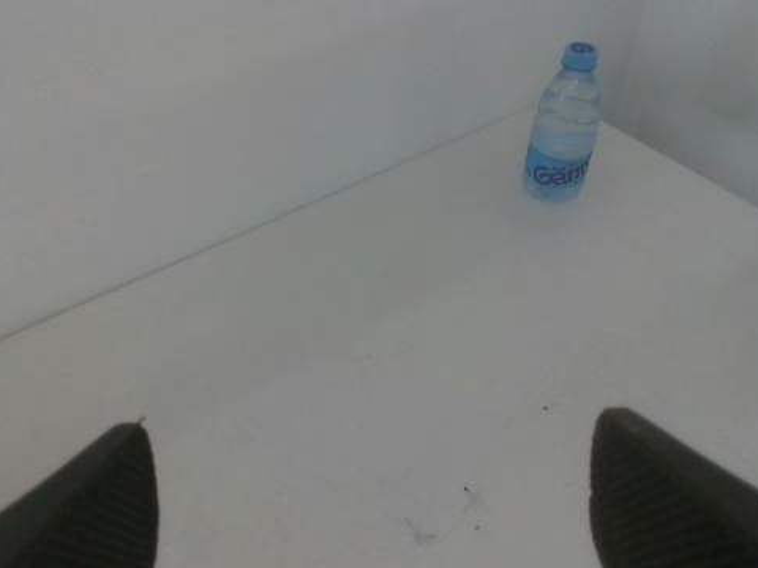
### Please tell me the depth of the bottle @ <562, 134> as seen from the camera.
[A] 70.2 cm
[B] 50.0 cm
[A]

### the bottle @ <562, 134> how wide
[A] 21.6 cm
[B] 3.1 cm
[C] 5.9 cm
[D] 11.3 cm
[C]

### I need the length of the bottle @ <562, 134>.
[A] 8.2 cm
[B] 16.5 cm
[B]

